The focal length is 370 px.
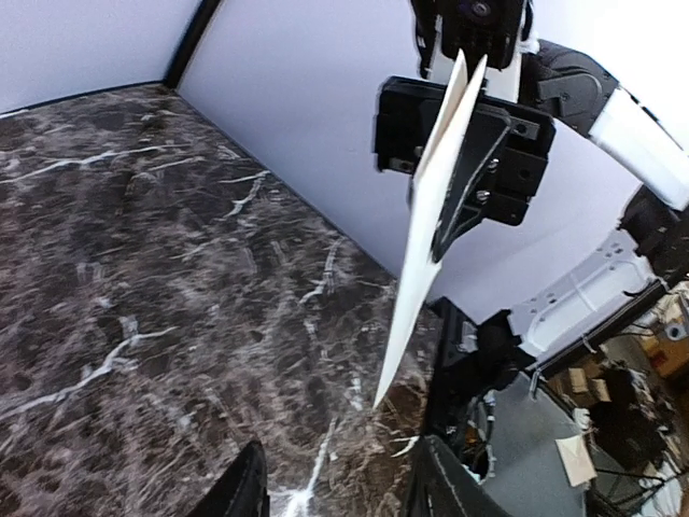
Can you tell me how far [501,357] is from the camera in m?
0.433

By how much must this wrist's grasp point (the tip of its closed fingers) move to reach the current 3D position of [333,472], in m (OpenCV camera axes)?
(-0.005, 0.162, 0.242)

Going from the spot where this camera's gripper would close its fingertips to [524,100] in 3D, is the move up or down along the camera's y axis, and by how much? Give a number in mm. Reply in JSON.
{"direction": "up", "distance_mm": 171}

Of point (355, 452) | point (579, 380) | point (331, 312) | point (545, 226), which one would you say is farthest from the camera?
point (579, 380)

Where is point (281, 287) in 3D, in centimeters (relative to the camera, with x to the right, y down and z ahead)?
(-6.9, 3.4, 46.7)

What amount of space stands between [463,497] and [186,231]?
0.431 metres

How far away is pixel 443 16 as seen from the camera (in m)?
0.141

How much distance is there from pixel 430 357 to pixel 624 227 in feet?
1.132

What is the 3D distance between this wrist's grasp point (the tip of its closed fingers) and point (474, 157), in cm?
13.5

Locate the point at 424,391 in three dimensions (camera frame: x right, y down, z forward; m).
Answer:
(0.127, 0.188, 0.497)

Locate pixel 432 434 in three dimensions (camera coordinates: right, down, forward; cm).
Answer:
(12.9, 23.3, 44.5)

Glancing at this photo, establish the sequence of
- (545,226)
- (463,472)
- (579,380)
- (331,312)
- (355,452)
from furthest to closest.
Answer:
(579,380) → (545,226) → (331,312) → (355,452) → (463,472)

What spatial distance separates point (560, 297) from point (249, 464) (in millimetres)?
442

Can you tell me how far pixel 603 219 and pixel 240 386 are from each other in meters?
0.638

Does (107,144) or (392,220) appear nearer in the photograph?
(107,144)

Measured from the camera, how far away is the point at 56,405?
22.1 centimetres

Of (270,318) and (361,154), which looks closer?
(270,318)

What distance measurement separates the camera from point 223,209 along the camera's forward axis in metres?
0.495

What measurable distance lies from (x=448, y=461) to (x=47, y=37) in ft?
2.019

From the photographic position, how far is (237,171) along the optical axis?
572 millimetres

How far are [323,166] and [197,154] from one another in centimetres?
24.1

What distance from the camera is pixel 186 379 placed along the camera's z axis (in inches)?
12.32

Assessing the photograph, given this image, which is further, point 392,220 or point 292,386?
point 392,220

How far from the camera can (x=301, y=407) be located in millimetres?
367

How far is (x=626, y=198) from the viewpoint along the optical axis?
50.8 cm

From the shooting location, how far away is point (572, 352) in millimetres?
645

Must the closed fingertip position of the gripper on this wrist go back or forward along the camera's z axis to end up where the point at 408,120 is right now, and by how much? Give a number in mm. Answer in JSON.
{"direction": "forward", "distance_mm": 102}
